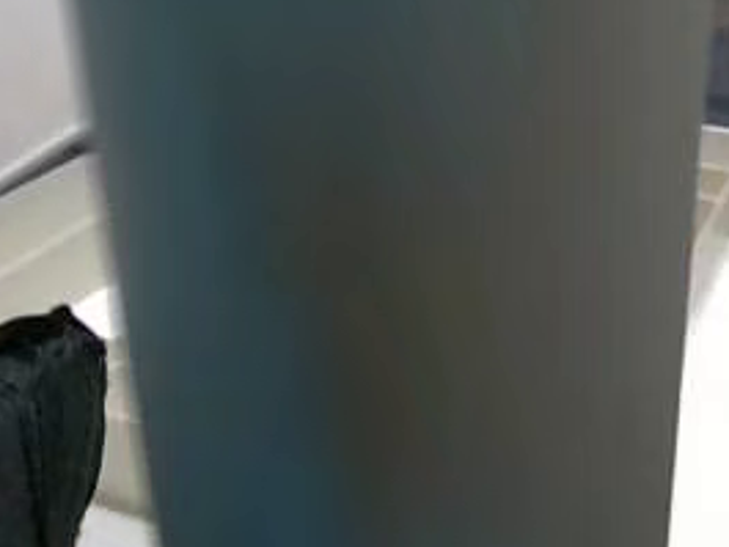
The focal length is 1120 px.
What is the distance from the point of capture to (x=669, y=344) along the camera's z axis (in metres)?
0.096

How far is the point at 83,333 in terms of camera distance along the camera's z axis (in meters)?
0.101

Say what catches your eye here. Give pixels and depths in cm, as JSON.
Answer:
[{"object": "leg", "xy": [400, 138], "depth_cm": 7.2}]

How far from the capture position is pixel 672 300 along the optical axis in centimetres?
9.4

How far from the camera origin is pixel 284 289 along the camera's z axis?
7.7cm

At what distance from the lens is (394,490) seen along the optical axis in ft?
0.272

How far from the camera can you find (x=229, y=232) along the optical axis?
0.249ft

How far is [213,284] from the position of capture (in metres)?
0.078

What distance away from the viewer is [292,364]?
0.079m
